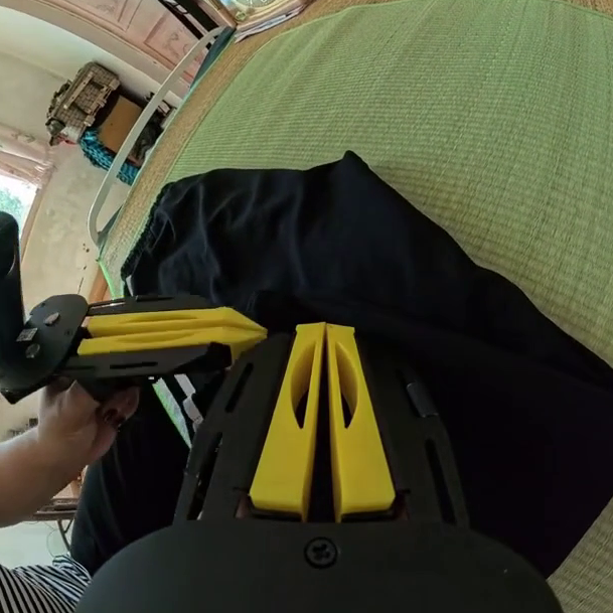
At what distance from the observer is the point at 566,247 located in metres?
0.125

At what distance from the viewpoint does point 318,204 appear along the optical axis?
0.766 feet

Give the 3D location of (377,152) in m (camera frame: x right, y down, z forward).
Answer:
(0.061, -0.138, 0.229)

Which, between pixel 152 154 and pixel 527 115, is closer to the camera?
pixel 527 115

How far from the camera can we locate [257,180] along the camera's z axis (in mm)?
301

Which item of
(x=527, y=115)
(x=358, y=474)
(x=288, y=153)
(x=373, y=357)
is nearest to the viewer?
(x=358, y=474)

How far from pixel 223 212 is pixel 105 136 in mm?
1983

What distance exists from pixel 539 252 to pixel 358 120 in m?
0.213

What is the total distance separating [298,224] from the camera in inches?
9.43

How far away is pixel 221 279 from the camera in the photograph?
28.6cm

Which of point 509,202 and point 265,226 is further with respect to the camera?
point 265,226

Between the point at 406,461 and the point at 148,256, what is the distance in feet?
1.425

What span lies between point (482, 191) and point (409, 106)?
0.126 m

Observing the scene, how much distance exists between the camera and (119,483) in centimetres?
25.9

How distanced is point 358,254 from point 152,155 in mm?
792

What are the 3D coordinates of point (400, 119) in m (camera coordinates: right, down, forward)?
(0.083, -0.175, 0.224)

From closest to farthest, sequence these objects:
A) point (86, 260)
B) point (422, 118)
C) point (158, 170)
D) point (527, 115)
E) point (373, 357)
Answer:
1. point (373, 357)
2. point (527, 115)
3. point (422, 118)
4. point (158, 170)
5. point (86, 260)

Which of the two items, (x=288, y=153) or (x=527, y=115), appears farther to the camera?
(x=288, y=153)

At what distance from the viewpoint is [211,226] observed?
0.310 meters

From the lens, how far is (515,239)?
0.479 ft

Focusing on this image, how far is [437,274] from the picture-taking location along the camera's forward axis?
6.15 inches

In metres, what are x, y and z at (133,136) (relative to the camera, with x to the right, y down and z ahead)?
(-0.511, -0.508, 0.675)

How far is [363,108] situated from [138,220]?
1.764ft
